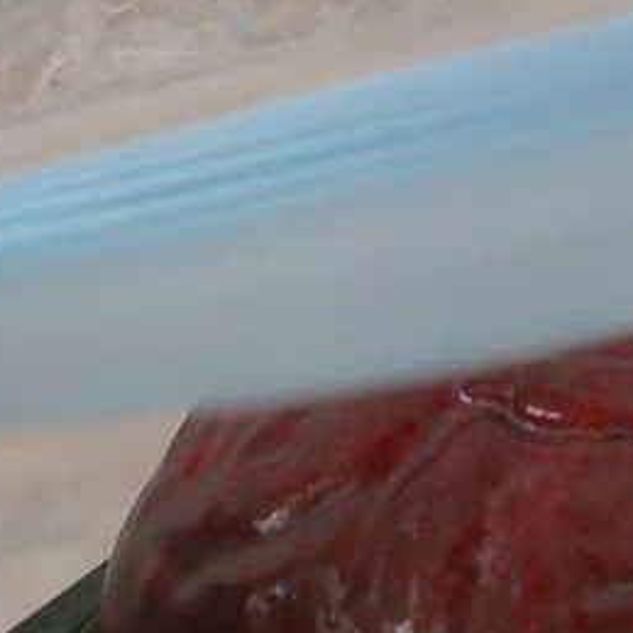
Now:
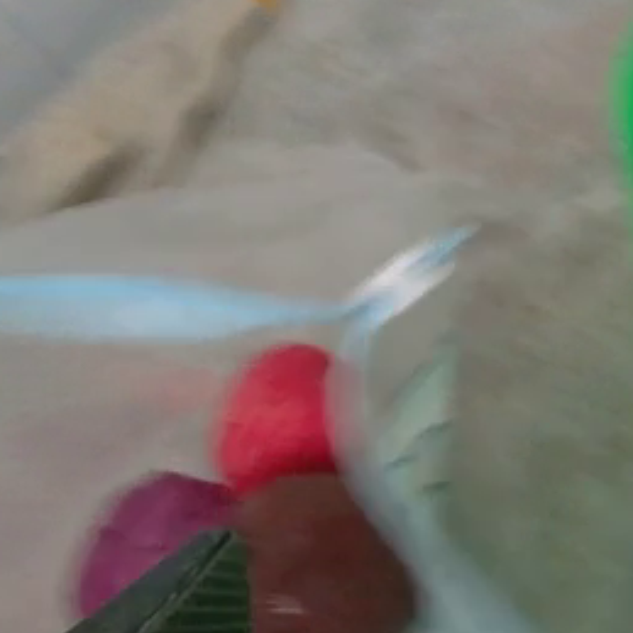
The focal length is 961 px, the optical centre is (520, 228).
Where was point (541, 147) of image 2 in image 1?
out of view
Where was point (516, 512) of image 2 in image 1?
out of view
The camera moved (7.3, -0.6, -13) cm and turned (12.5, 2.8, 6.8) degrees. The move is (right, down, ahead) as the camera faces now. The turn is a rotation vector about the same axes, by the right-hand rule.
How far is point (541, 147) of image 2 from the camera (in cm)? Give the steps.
Match in image 1: out of view, so can't triangulate
Depth by eye ≈ 48.8 cm
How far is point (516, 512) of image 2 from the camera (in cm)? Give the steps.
Match in image 1: out of view, so can't triangulate
Depth by eye ≈ 38.9 cm
